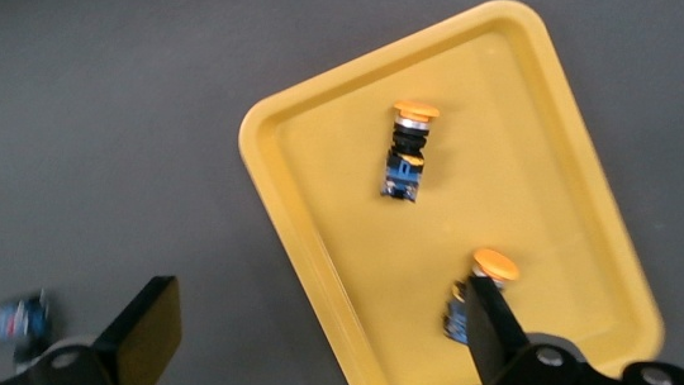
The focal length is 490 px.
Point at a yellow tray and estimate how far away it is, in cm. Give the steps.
Pixel: (514, 183)
Opposite edges: (307, 294), (600, 167)
Size in the image = √((600 − 307)² + (294 − 167)²) = 319 px
Physical size ≈ 26.6 cm
Depth = focal length × physical size / size in the image = 490 × 26.6 / 319 = 40.9 cm
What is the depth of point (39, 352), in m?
0.468
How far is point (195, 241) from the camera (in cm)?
45.7
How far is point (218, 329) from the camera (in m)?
0.465
